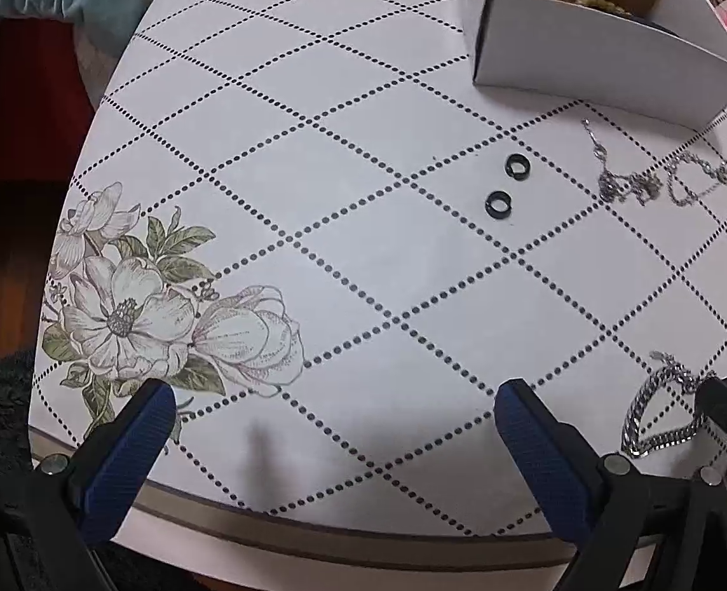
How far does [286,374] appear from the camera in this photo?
0.563ft

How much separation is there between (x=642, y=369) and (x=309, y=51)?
26.1 centimetres

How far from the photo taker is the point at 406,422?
16.5cm

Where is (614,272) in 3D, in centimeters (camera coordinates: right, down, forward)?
(12.9, -0.9, 16.9)

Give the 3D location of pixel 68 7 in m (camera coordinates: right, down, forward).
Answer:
(-0.243, -0.238, 0.185)

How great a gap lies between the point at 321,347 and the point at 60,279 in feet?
0.56

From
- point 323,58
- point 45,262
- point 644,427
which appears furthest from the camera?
point 45,262

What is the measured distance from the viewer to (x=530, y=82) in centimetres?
18.3

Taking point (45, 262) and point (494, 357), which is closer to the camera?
point (494, 357)

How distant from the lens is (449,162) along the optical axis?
0.607 feet

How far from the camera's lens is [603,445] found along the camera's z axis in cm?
15.5

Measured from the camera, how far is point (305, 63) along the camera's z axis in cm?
20.3

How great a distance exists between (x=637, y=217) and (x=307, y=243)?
17.9cm

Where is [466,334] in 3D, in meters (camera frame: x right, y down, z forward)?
(0.046, 0.018, 0.170)

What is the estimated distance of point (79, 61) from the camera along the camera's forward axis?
266mm

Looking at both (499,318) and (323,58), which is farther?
(323,58)

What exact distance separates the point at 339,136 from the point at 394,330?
103mm

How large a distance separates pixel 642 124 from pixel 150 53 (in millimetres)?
347

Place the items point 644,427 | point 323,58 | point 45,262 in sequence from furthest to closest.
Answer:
point 45,262 → point 323,58 → point 644,427

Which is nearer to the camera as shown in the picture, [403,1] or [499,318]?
[499,318]

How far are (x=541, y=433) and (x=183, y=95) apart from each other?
25.6 centimetres

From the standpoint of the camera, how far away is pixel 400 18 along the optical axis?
20.6cm

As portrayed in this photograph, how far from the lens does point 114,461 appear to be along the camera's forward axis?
70 millimetres
